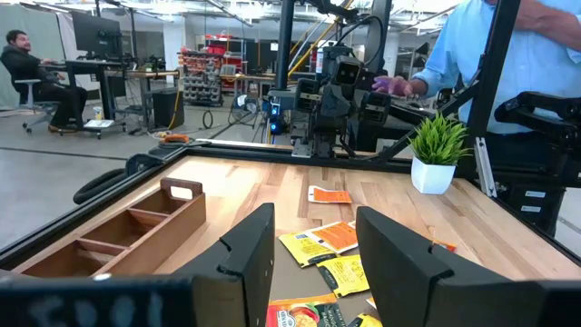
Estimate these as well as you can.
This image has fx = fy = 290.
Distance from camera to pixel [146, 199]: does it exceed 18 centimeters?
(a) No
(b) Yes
b
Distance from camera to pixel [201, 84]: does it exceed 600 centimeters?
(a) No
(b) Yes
a
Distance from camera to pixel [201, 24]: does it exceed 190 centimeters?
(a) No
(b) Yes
b
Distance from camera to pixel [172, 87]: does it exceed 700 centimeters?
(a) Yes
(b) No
b
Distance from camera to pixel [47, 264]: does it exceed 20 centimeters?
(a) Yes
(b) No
a
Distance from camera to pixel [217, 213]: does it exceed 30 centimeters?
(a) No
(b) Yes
b
